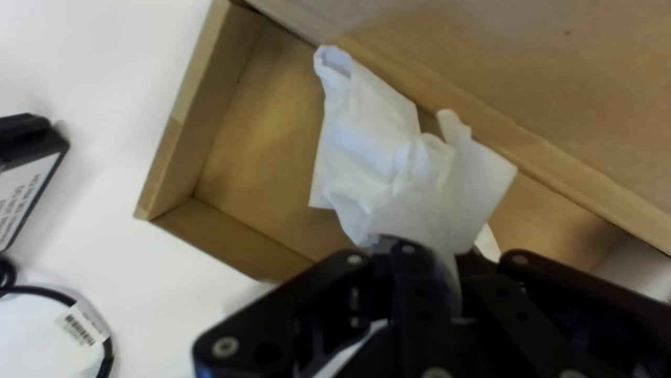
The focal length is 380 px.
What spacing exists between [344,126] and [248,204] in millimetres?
99

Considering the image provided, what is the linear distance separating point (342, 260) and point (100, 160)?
7.71 inches

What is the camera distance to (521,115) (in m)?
0.196

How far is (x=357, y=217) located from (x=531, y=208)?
0.118 metres

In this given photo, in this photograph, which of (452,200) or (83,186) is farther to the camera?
(83,186)

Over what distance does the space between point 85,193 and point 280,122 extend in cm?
14.2

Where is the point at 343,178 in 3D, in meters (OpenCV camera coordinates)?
(0.002, -0.005, 0.156)

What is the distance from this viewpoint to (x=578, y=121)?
193 millimetres

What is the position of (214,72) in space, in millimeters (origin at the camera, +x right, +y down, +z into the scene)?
(-59, -56, 183)

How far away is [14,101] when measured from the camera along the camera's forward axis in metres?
0.235

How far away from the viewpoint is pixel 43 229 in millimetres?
262

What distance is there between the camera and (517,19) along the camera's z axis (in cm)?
18.3

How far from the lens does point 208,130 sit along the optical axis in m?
0.210

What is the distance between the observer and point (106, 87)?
22.3 centimetres

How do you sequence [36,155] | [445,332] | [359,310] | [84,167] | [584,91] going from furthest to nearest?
[84,167] → [36,155] → [584,91] → [359,310] → [445,332]

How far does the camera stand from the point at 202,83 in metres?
0.178

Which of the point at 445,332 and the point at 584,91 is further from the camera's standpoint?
the point at 584,91
